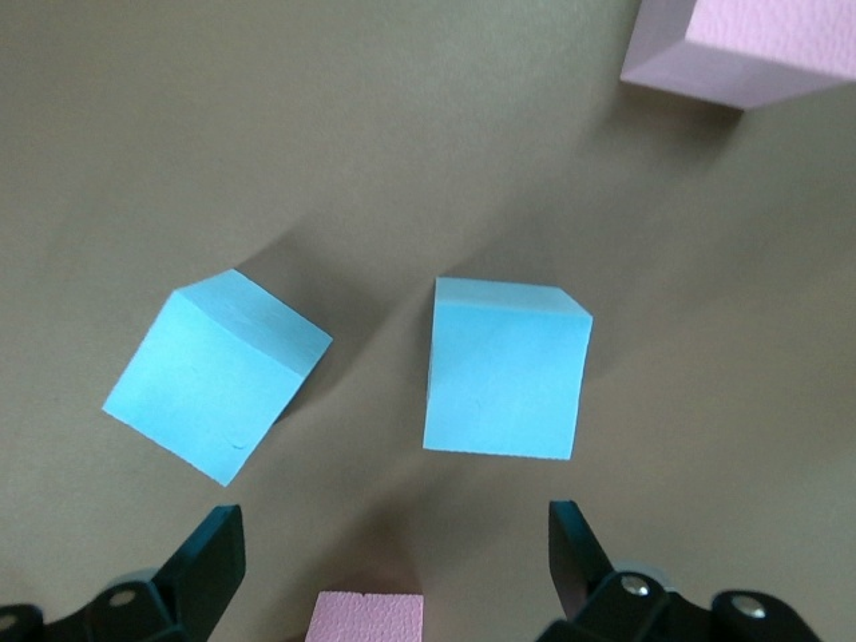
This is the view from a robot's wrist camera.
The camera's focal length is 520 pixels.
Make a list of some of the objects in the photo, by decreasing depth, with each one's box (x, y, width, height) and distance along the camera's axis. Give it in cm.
1. blue foam cube: [103, 270, 229, 216], 19.8 cm
2. blue foam cube: [424, 278, 169, 181], 19.7 cm
3. pink foam block: [621, 0, 235, 108], 16.5 cm

